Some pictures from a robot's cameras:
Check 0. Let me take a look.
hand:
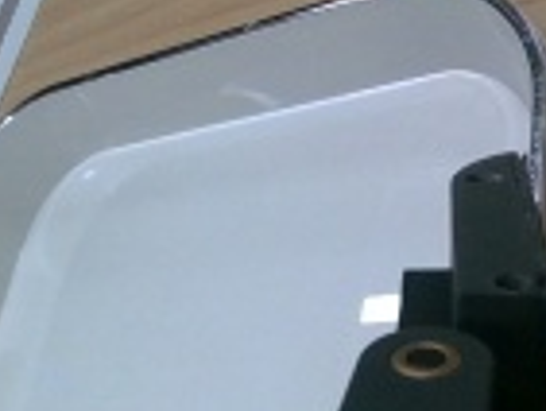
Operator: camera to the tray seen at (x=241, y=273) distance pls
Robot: Around 176 millimetres.
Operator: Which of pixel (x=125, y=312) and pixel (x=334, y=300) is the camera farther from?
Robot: Pixel (x=125, y=312).
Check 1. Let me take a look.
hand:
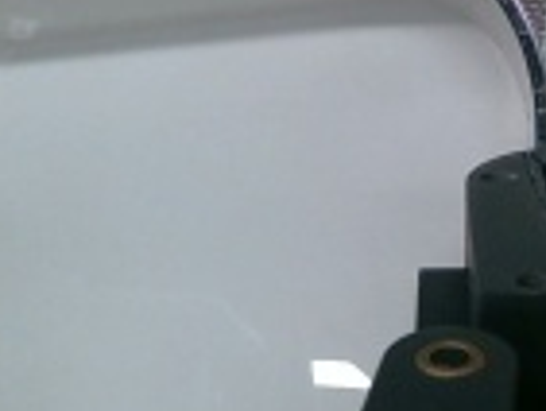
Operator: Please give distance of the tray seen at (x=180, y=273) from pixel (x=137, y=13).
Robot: Around 51 millimetres.
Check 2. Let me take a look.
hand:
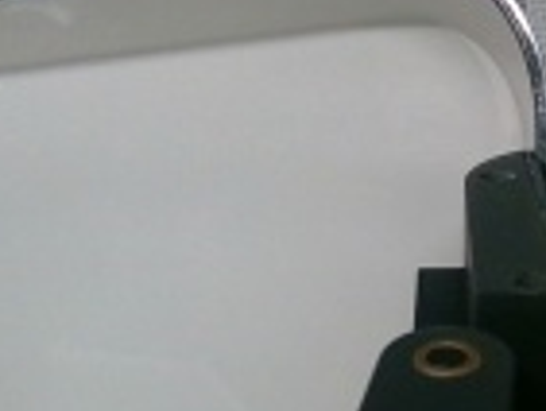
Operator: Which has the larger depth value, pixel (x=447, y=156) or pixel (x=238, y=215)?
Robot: Pixel (x=238, y=215).
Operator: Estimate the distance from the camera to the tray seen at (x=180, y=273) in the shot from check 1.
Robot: Around 166 millimetres.
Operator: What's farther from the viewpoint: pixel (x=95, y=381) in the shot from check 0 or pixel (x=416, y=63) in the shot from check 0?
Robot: Pixel (x=95, y=381) in the shot from check 0.
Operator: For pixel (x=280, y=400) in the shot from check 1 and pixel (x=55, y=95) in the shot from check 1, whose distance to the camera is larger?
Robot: Pixel (x=55, y=95) in the shot from check 1.
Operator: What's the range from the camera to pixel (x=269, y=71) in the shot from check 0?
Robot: Around 179 millimetres.
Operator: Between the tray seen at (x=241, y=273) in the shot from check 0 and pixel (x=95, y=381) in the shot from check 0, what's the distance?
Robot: Around 41 millimetres.
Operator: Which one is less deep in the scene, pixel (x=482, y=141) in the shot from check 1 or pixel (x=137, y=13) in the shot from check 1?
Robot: Pixel (x=482, y=141) in the shot from check 1.
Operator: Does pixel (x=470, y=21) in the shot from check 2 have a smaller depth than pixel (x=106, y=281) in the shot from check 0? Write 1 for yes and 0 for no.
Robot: 1
